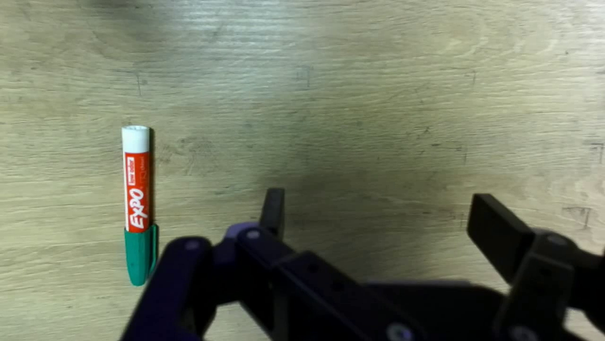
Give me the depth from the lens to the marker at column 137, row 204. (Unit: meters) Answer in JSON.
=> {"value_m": 0.266}
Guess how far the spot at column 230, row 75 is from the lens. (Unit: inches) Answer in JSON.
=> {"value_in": 10.2}
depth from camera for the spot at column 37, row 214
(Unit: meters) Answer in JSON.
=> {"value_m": 0.278}
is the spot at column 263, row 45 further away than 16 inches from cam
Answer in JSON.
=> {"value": false}
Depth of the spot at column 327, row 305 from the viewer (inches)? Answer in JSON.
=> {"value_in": 3.1}
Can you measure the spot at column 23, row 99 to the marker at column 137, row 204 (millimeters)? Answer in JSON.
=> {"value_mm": 110}
